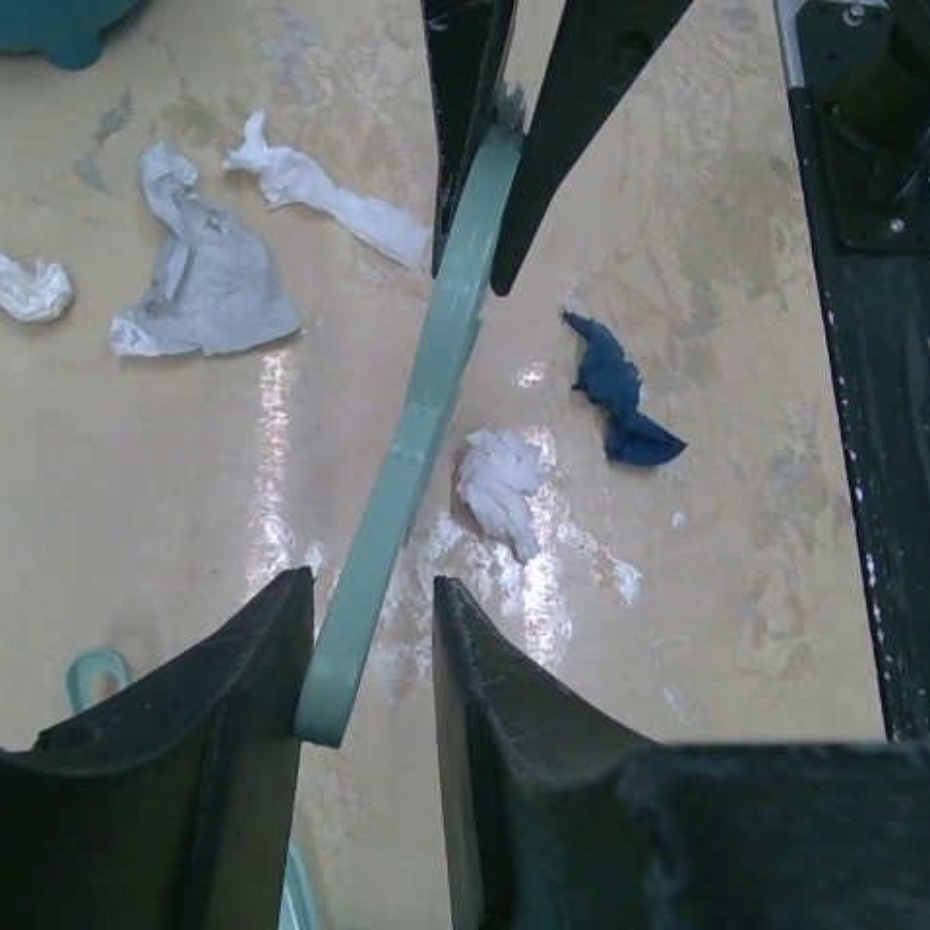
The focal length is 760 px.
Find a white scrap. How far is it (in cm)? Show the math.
Pixel: (291, 175)
Opposite edges: (245, 144), (418, 265)
Size in pixels = √((418 - 245)² + (265 - 144)²) = 211 px
True size ≈ 12.2 cm
Distance from the camera = focal length · true size / size in pixels = 760 · 12.2 / 211 = 43.9 cm
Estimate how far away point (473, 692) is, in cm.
8.9
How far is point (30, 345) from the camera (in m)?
0.408
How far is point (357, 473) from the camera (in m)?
0.409
